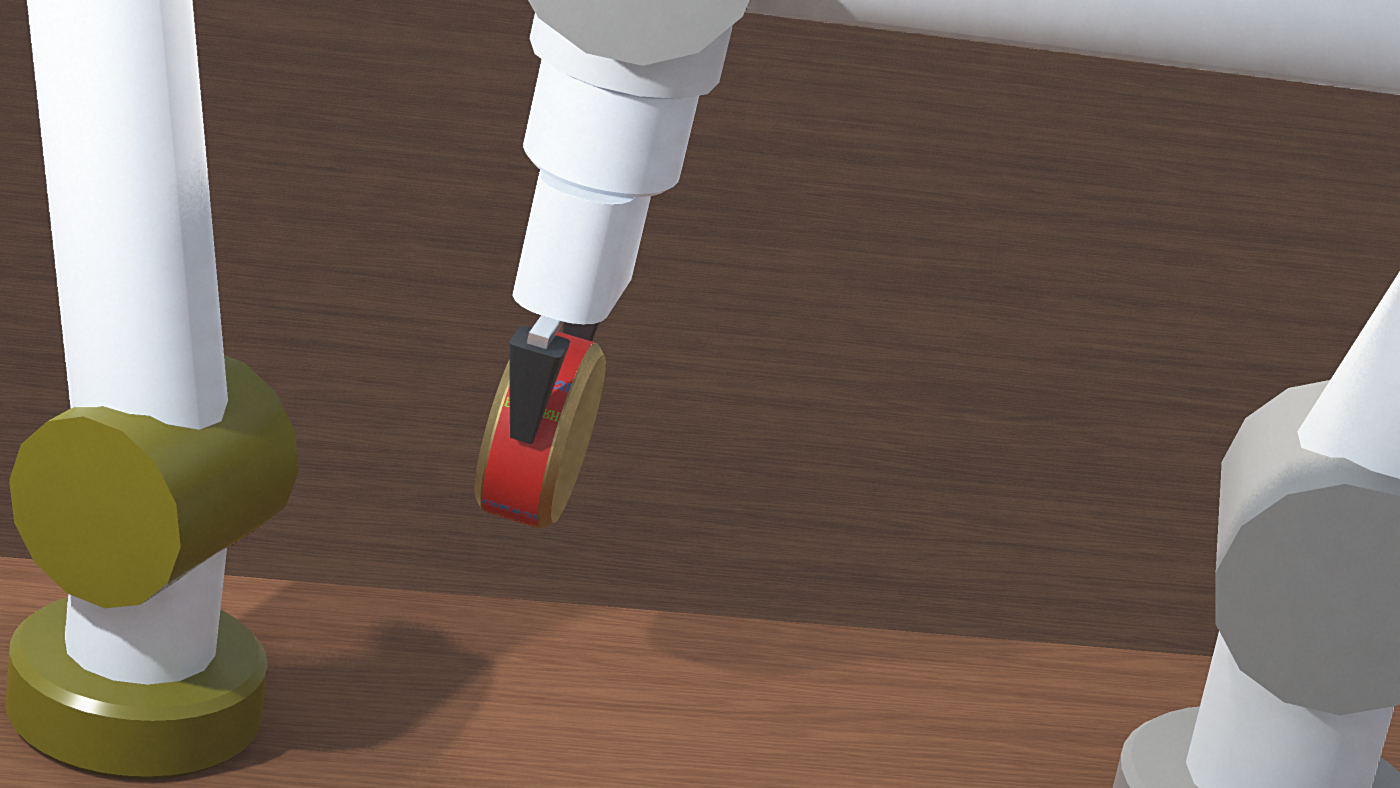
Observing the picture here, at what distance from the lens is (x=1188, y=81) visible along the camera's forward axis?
539.0 centimetres

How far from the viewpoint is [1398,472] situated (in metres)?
1.30

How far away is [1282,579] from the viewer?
51.50 inches

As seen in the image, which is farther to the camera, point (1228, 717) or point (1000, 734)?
point (1000, 734)

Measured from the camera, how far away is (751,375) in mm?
3985

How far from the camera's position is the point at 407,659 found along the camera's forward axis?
4.788ft

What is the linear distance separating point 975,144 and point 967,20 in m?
3.67

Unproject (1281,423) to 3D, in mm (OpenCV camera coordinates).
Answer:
(249, 13, 1366)

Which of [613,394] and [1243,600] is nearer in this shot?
[1243,600]

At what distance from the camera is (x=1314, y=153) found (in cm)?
514.3

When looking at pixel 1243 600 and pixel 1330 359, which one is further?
pixel 1330 359

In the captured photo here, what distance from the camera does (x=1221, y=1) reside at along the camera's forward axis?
4.060 ft

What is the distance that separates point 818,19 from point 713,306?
113.14 inches

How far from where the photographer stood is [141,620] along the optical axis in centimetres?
132.3

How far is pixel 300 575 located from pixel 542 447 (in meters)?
2.01

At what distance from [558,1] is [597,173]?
0.272 ft

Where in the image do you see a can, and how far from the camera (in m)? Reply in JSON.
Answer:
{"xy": [555, 447], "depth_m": 1.360}

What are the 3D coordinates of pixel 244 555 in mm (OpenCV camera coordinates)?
(-478, 170, 3353)
